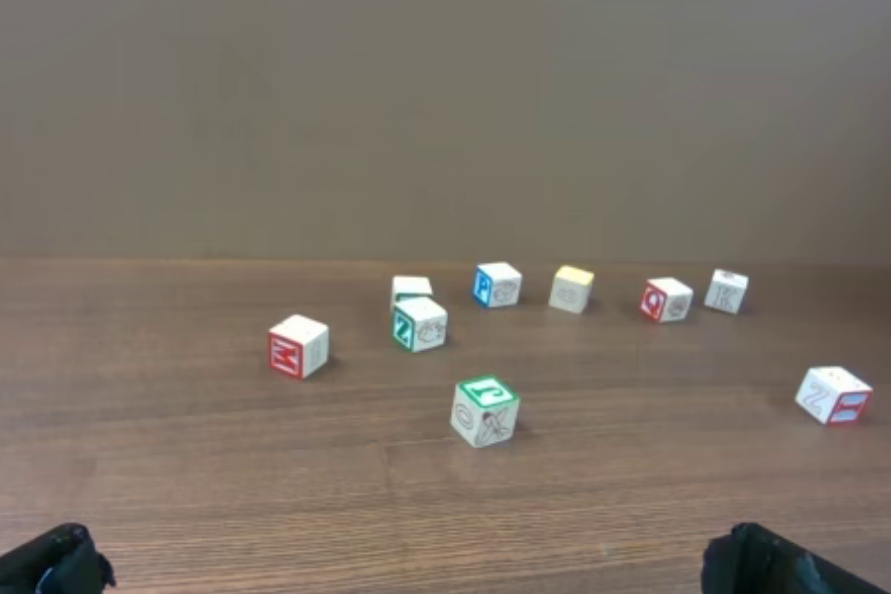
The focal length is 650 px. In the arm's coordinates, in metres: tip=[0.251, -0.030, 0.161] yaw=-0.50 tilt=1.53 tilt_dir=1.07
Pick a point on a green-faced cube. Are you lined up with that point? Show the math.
Green-faced cube: pixel (482, 408)
Going straight down, the gripper lands: below the picture
Error right in the picture ≈ 0.055 m
Error up in the picture ≈ 0.249 m
Picture right, in the arm's axes = (cos(yaw), sin(yaw)) = (cos(-0.50), sin(-0.50)) = (0.878, -0.479)
Picture up, in the arm's axes = (-sin(yaw), cos(yaw)) = (0.479, 0.878)
Move = error right × picture right + error up × picture up = 0.055 × (0.878, -0.479) + 0.249 × (0.479, 0.878) = (0.168, 0.192) m
Goal = tip + move = (0.251, -0.030) + (0.168, 0.192) = (0.419, 0.162) m
Distance to move = √(0.168² + 0.192²) = 0.255 m
Lined up (within 0.02 m)? 0.255 ≥ 0.02, so no
